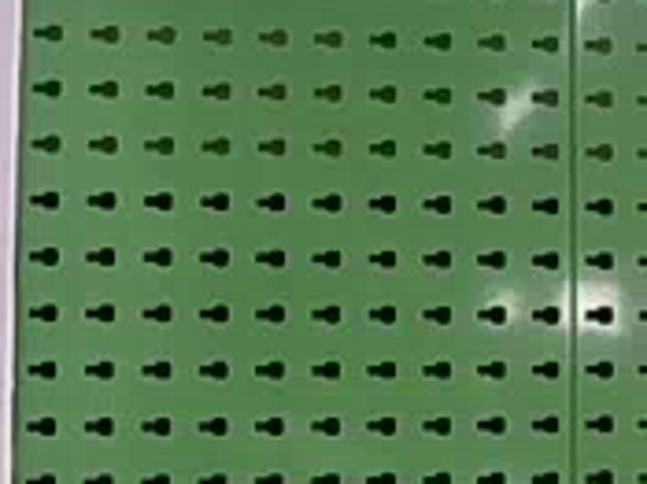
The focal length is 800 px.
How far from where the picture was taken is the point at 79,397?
70.3cm

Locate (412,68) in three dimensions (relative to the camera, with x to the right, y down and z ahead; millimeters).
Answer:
(82, -157, 730)

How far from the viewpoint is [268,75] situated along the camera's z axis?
0.73 m

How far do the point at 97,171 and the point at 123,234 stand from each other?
6.0cm

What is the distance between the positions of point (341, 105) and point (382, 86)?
0.133ft

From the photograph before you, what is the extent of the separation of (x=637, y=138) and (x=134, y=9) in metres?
0.47

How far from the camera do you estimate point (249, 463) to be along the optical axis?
700mm

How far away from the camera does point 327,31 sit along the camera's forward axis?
0.73 m

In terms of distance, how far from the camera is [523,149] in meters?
0.72

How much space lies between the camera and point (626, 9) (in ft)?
2.42

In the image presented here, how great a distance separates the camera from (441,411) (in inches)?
27.75

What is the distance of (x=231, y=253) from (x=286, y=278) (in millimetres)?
54

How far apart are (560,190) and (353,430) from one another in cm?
28.7

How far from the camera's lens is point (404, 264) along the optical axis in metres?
0.71

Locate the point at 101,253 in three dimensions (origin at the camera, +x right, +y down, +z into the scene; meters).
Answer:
(-0.196, 0.011, 0.720)

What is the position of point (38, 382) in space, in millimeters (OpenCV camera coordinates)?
(-247, 123, 703)

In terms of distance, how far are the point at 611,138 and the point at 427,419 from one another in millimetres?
308

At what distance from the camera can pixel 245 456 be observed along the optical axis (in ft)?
2.30
